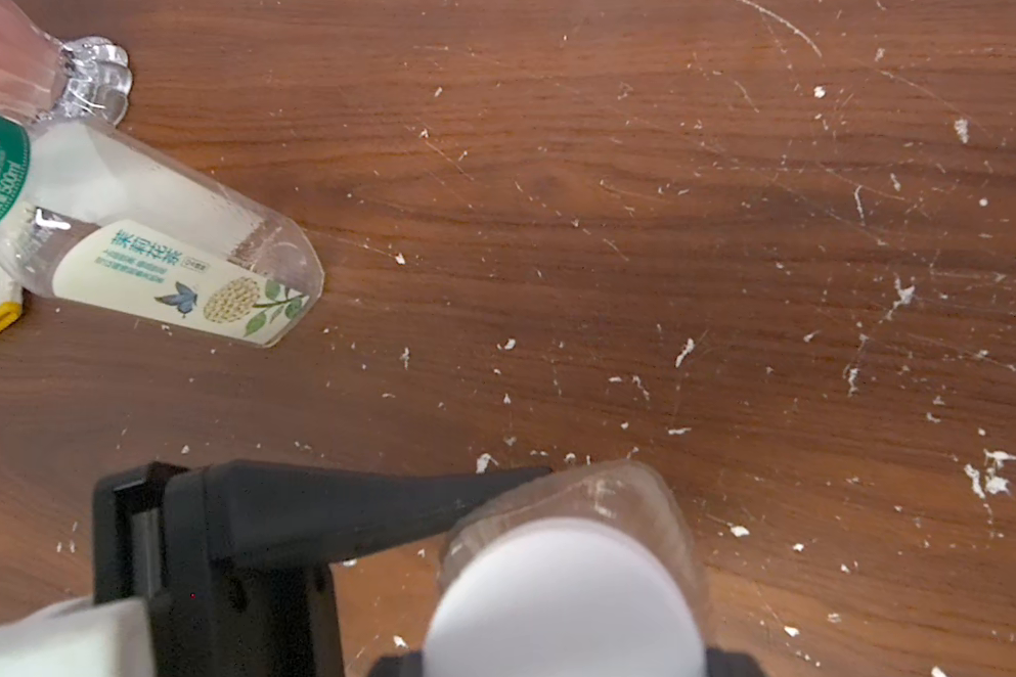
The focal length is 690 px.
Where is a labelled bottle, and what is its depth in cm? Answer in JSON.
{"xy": [115, 231], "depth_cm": 27.8}
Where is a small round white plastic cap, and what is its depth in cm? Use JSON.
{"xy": [565, 648], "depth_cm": 8.8}
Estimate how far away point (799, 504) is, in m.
0.272
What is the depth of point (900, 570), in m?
0.254
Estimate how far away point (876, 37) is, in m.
0.306
